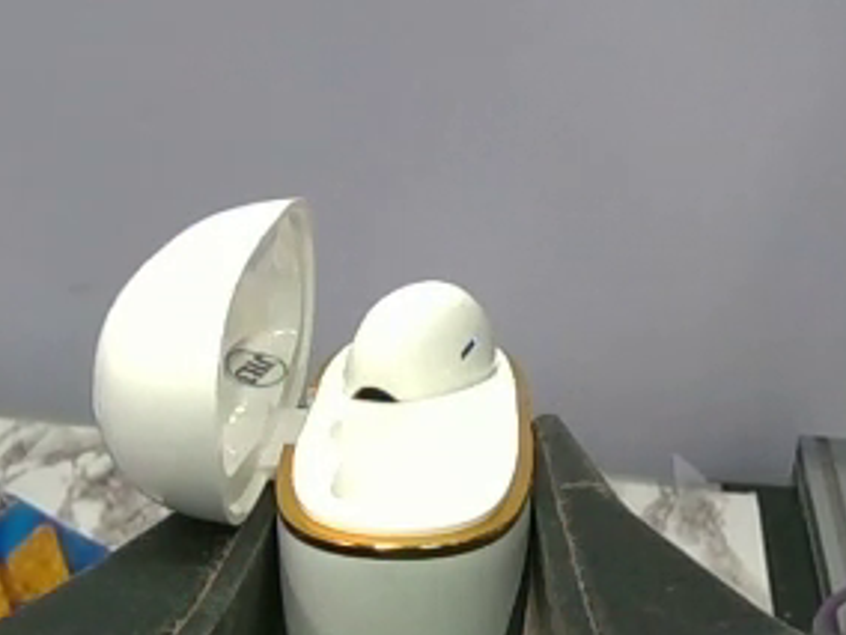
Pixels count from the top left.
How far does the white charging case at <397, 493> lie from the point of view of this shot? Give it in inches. It's about 3.9 inches away.
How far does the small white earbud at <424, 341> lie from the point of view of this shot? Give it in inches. It's about 4.8 inches away.
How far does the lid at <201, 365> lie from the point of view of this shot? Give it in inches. It's about 3.7 inches away.
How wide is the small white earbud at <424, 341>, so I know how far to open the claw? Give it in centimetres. About 1.6 centimetres.
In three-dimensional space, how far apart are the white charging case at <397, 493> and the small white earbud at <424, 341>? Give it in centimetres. Best guess: 2.4 centimetres.
